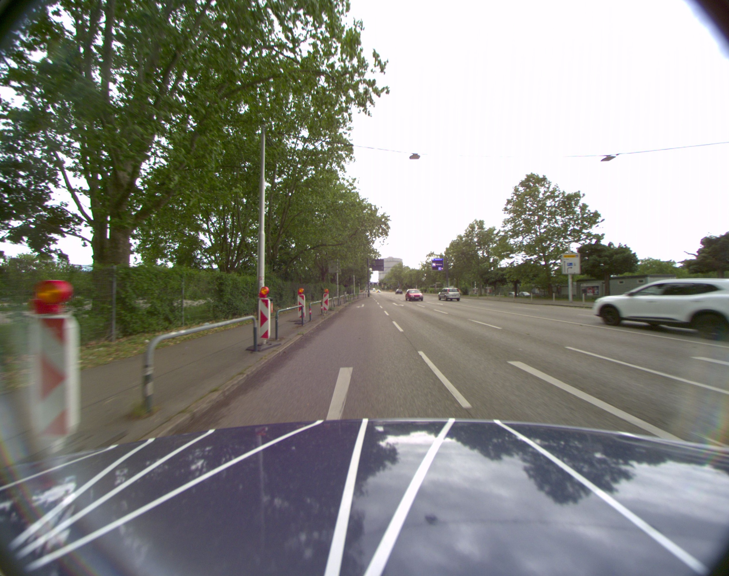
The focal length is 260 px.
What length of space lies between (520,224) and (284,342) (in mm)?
29737

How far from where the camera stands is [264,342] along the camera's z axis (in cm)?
646

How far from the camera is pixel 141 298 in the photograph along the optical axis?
7.52m

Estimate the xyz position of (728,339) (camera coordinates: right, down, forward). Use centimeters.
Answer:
(1042, 139, 735)

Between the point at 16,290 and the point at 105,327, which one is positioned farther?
the point at 105,327

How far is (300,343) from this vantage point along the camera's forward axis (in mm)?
8206

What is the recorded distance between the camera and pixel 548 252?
1156 inches

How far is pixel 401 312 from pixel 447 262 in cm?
3795

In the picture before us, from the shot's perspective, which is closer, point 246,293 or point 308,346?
point 308,346

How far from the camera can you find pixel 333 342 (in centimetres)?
831

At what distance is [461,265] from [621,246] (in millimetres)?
25952

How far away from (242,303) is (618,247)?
2960 centimetres

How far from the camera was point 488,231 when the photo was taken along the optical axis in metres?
42.6

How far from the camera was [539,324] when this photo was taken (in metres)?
10.6

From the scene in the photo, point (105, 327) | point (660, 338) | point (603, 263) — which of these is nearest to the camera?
point (105, 327)

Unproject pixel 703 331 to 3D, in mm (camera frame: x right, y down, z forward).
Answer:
(9100, 1104, 6903)

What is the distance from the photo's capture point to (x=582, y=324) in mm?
10294

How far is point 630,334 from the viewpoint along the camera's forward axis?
316 inches

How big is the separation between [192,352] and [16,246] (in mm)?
14784

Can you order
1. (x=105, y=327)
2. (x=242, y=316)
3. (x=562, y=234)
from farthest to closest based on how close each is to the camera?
(x=562, y=234)
(x=242, y=316)
(x=105, y=327)

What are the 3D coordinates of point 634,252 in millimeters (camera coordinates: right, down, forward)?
(22000, -3159, 20996)

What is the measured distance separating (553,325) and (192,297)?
14028 mm
